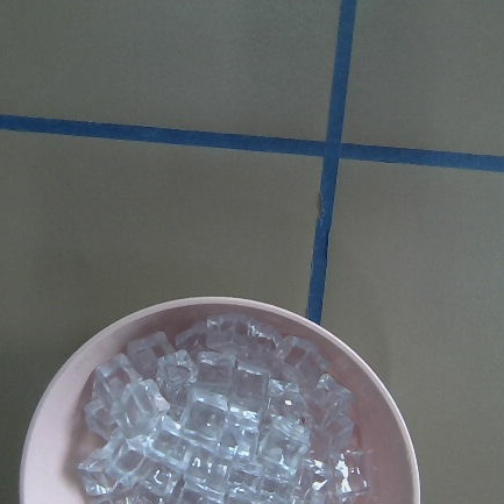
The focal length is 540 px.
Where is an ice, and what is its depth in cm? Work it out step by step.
Position in the image: (147, 349)
Opposite edges: (134, 364), (168, 342)
Size in the image = √((168 - 134)² + (364 - 342)²) = 40 px
Physical size ≈ 2.4 cm
Depth = focal length × physical size / size in the image = 540 × 2.4 / 40 = 32.4 cm
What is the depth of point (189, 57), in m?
0.359
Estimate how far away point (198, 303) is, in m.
0.266
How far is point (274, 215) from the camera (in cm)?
36.0
